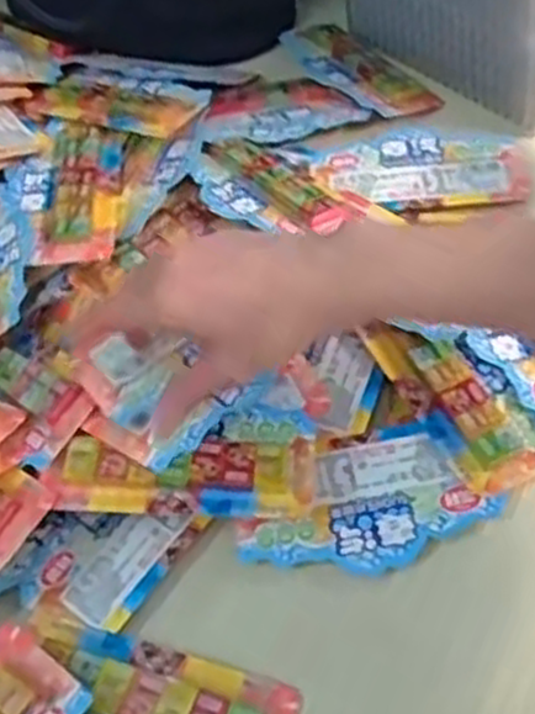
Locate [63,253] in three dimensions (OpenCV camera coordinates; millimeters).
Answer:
(-134, -69, 611)

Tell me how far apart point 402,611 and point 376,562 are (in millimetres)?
27

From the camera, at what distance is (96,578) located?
509 mm

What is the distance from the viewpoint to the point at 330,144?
0.672 metres

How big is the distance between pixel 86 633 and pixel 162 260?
7.84 inches

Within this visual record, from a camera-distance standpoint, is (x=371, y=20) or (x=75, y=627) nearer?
(x=75, y=627)

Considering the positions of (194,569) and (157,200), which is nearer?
(194,569)

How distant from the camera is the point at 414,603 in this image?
483mm

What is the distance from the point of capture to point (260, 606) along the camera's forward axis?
49.2 cm

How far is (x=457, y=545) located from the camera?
494 mm

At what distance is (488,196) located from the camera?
625mm

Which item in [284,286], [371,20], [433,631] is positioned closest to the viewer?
[284,286]

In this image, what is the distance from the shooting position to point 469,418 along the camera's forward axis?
0.522 meters

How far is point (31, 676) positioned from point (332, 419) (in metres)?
0.209

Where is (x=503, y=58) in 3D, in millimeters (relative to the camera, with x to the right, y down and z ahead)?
(164, -207, 637)

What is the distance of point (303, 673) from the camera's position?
470 mm

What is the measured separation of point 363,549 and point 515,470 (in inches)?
3.70

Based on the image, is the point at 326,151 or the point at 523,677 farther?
the point at 326,151

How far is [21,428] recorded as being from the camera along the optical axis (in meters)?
0.528

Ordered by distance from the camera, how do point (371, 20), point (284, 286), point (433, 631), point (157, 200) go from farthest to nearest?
point (371, 20), point (157, 200), point (433, 631), point (284, 286)

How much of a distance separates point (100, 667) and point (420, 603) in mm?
164

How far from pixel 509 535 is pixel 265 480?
0.131m

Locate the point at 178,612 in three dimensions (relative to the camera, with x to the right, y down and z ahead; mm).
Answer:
(-47, 132, 494)
